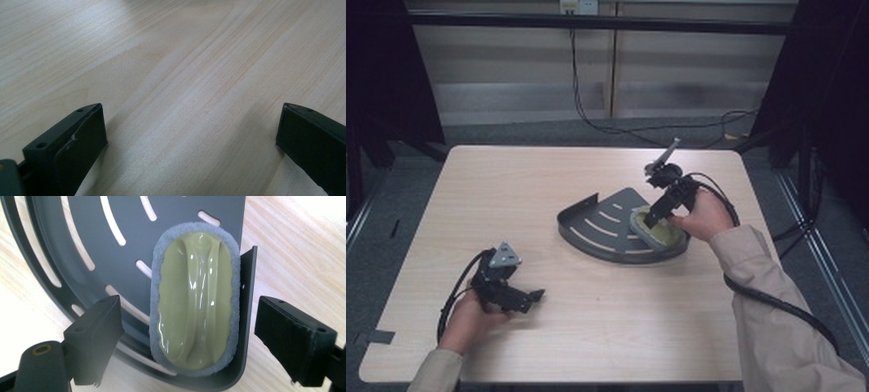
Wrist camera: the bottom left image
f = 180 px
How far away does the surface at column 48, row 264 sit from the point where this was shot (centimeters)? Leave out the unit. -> 16.8
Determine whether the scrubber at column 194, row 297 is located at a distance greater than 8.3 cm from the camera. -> yes
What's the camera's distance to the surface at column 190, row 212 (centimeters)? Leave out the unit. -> 18.1
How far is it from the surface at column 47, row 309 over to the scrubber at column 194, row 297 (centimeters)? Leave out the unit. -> 15.3
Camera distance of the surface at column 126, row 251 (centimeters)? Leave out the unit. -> 18.1
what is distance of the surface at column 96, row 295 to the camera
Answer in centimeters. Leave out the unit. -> 18.0
